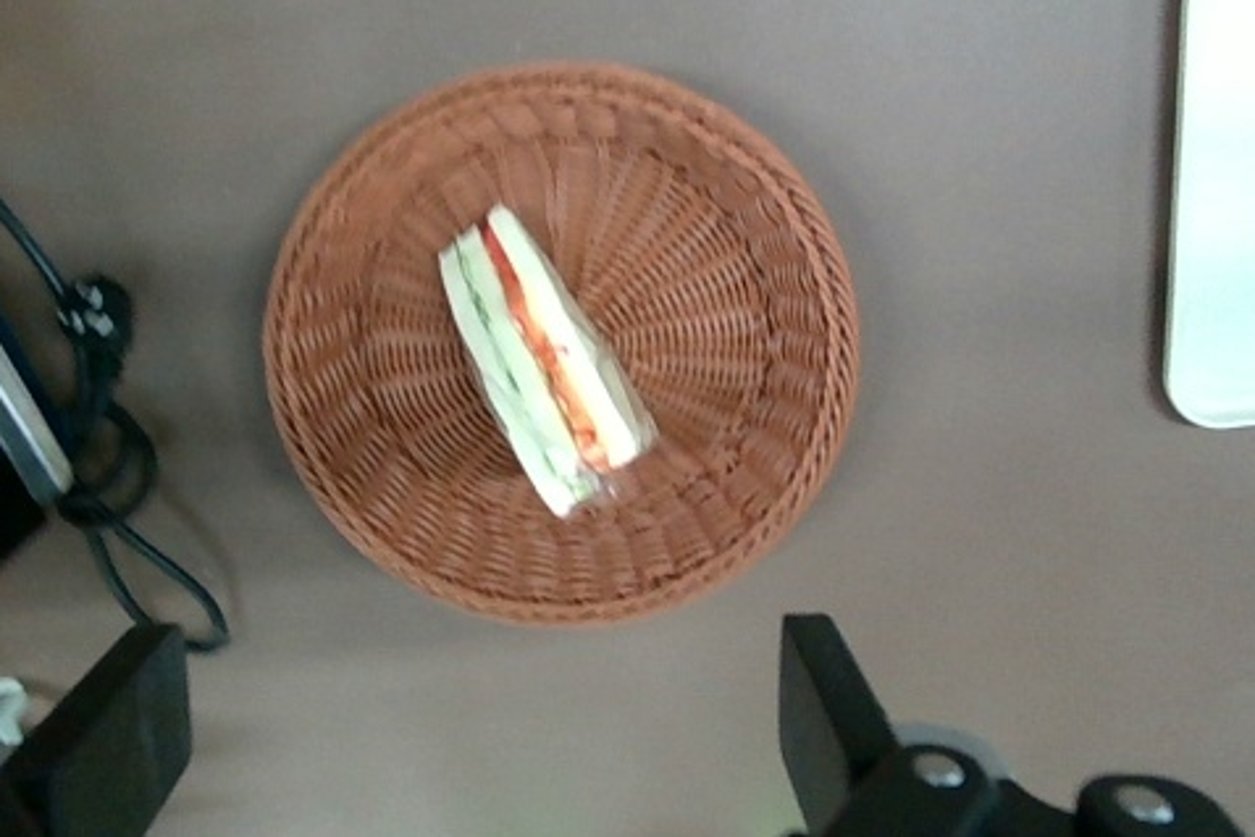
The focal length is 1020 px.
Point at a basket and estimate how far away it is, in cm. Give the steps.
Pixel: (741, 216)
Endpoints: (263, 343), (859, 343)
Size in the image = 859 - 263 = 596 px
Physical size ≈ 29.2 cm
Depth = focal length * physical size / size in the image = 1020 * 29.2 / 596 = 50.0 cm
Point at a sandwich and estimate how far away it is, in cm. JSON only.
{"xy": [542, 355], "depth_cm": 46.7}
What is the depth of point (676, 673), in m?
0.614
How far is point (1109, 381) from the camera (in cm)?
57.0
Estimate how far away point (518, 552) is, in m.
0.559
